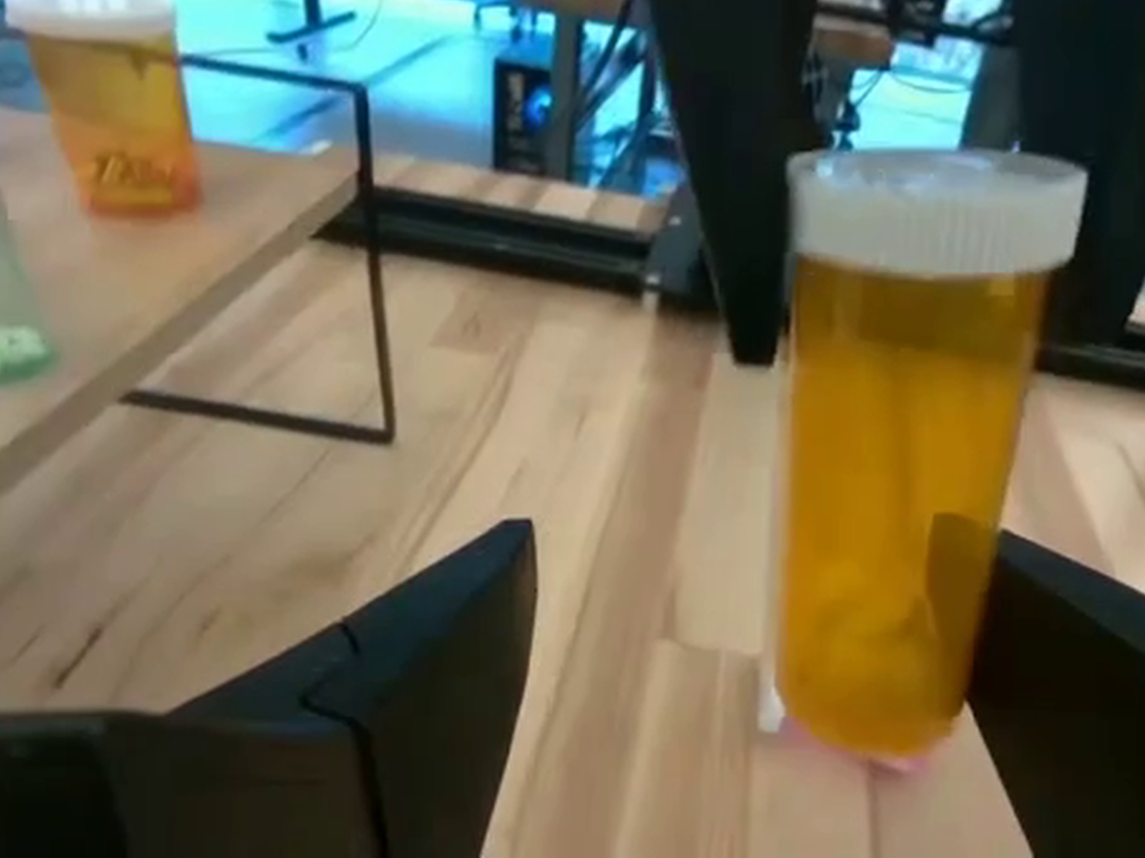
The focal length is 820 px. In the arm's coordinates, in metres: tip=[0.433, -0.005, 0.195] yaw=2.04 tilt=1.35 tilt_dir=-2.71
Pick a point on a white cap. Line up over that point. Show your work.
White cap: at (962, 213)
Spot straight below the gripper: below the image
Error right in the image ≈ 0.007 m
Error up in the image ≈ -0.018 m (measured parallel to the ground, though from here the point appears above the landing spot)
Image right, in the arm's axes = (cos(yaw), sin(yaw)) = (cos(2.04), sin(2.04)) = (-0.452, 0.892)
Image up, in the arm's axes = (-sin(yaw), cos(yaw)) = (-0.892, -0.452)
Move = error right × image right + error up × image up = 0.007 × (-0.452, 0.892) + (-0.018) × (-0.892, -0.452) = (0.013, 0.014) m
Goal = tip + move = (0.433, -0.005) + (0.013, 0.014) = (0.446, 0.009) m
Distance to move = √(0.013² + 0.014²) = 0.019 m
Already lined up (within 0.02 m)? 0.019 < 0.02, so yes
